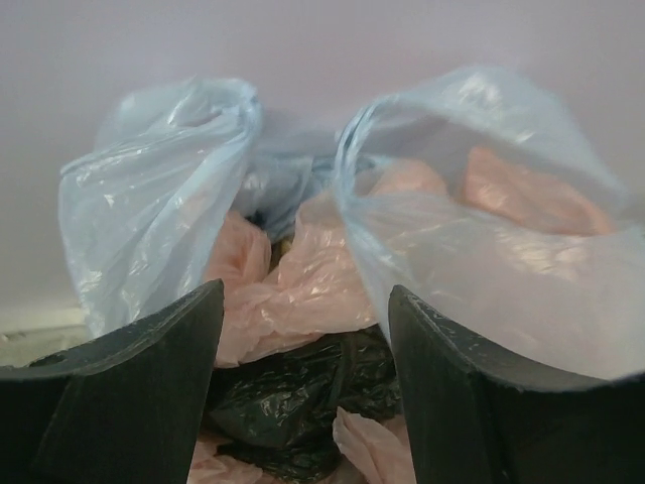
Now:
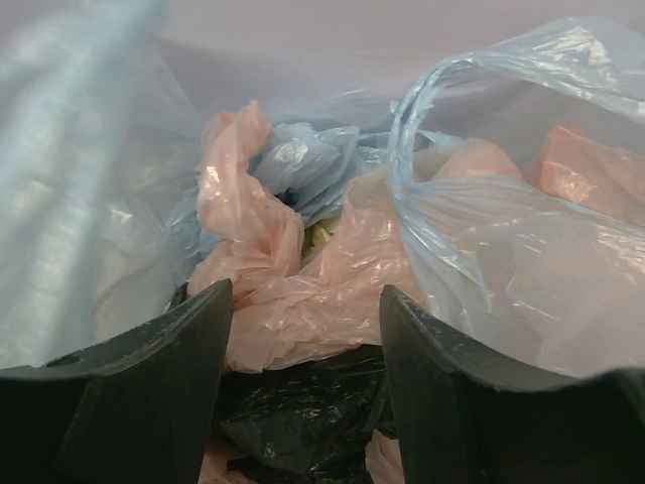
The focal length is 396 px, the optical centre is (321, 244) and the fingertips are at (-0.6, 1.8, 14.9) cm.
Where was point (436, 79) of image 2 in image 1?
[372, 113]
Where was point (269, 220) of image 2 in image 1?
[238, 238]
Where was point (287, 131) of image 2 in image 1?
[253, 162]
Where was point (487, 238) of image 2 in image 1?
[414, 241]
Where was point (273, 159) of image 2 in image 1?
[243, 188]
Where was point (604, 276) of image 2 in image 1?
[500, 268]
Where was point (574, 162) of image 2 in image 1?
[491, 177]
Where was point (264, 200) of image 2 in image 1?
[233, 222]
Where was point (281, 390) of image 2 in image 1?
[259, 380]
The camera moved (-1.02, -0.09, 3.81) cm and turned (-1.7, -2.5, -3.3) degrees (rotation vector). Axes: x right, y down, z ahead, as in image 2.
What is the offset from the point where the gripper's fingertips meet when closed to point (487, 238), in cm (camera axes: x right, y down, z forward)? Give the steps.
Match in image 1: (414, 241)
Lens distortion: small
Without the rotation = (414, 241) rotated by (1.7, 2.5, 3.3) degrees = (433, 235)
Parallax in x = 433 − 487 = -54 px
Pixels from centre = 433 − 321 = 112 px
Depth = (focal length × move right − pixels from centre × move ahead) / parallax = (396 × (-1.02) − 112 × 3.81) / (-54) = (-403.92 − 426.72) / (-54) = -830.64 / (-54) = 15.4 cm
Right of the camera = (x − centre x) × depth / focal length = (487 − 321) × 15.4 / 396 = 6.5 cm
Down from the camera = (y − centre y) × depth / focal length = (238 − 244) × 15.4 / 396 = -0.2 cm
Offset = (right, down, depth) − fingertips = (6.5, -0.2, 15.4) − (-0.6, 1.8, 14.9) = (7.1, -2.0, 0.5) cm
If I closed now, would that point be between the fingertips? no
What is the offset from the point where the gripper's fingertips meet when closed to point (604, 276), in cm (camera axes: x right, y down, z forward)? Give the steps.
Match in image 1: (500, 268)
Lens distortion: small
Without the rotation = (500, 268) rotated by (1.7, 2.5, 3.3) degrees = (520, 268)
Parallax in x = 520 − 604 = -84 px
Pixels from centre = 520 − 321 = 199 px
Depth = (focal length × move right − pixels from centre × move ahead) / parallax = (396 × (-1.02) − 199 × 3.81) / (-84) = (-403.92 − 758.19) / (-84) = -1162.11 / (-84) = 13.8 cm
Right of the camera = (x − centre x) × depth / focal length = (604 − 321) × 13.8 / 396 = 9.9 cm
Down from the camera = (y − centre y) × depth / focal length = (276 − 244) × 13.8 / 396 = 1.1 cm
Offset = (right, down, depth) − fingertips = (9.9, 1.1, 13.8) − (-0.6, 1.8, 14.9) = (10.5, -0.7, -1.1) cm
If I closed now, would that point be between the fingertips? no
